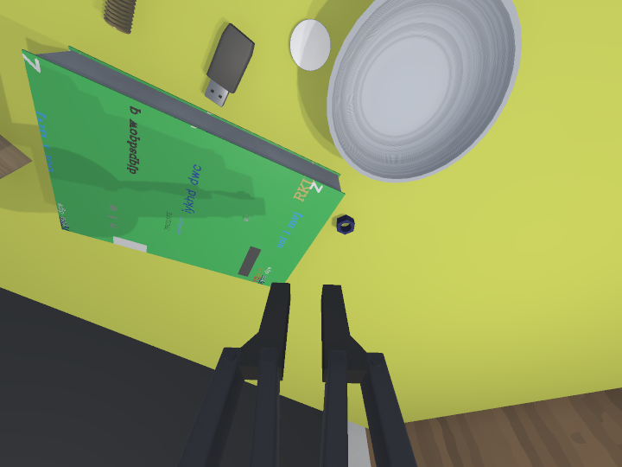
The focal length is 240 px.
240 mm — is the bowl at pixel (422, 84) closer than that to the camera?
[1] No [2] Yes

[2] Yes

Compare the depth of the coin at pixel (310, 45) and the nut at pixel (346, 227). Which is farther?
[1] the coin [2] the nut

[2] the nut

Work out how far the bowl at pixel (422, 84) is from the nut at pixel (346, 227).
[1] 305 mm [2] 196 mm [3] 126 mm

[3] 126 mm

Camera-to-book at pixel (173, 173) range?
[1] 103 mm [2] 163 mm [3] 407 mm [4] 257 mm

[2] 163 mm

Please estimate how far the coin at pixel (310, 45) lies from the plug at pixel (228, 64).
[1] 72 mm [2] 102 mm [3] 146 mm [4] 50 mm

[4] 50 mm

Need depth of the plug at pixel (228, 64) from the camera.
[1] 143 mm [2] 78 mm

[1] 143 mm

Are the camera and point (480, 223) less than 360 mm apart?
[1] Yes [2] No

[1] Yes

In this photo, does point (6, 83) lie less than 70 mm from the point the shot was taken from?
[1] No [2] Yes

[1] No

